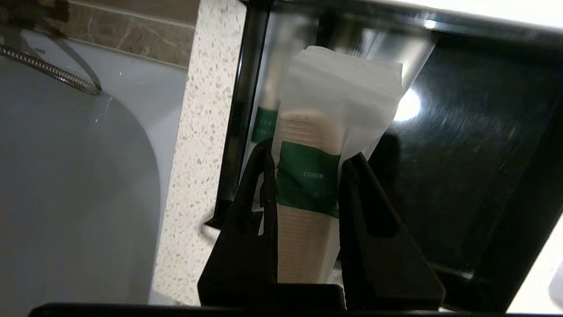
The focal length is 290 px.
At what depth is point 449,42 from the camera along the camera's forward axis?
17.3cm

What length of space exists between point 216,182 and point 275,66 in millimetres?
115

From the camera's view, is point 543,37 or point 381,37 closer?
point 543,37

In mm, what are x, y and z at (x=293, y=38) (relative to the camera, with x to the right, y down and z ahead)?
(8, -86, 198)

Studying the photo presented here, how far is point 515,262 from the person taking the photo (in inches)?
6.94

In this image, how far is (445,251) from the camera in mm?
212

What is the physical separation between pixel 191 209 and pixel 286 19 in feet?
0.60

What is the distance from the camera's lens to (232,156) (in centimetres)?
22.1

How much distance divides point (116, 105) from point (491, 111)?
612mm

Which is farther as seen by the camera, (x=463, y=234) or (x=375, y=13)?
(x=463, y=234)

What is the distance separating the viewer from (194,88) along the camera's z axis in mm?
247

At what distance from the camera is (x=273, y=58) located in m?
0.20

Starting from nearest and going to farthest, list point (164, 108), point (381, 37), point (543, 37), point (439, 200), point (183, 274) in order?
point (543, 37), point (381, 37), point (439, 200), point (183, 274), point (164, 108)

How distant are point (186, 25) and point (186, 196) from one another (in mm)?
377

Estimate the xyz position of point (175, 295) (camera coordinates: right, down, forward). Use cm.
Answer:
(-10.9, 13.6, 28.9)

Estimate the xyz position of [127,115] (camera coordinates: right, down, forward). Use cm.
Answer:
(-31.5, -9.6, 57.8)

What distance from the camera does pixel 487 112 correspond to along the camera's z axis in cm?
18.3

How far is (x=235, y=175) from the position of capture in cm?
22.9

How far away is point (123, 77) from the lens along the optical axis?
531 mm

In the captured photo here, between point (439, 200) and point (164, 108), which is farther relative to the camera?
point (164, 108)

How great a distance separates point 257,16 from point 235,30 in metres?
0.04

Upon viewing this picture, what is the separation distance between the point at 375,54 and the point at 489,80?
7.4 centimetres

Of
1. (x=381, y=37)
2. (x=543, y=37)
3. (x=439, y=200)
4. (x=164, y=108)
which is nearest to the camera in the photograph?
(x=543, y=37)
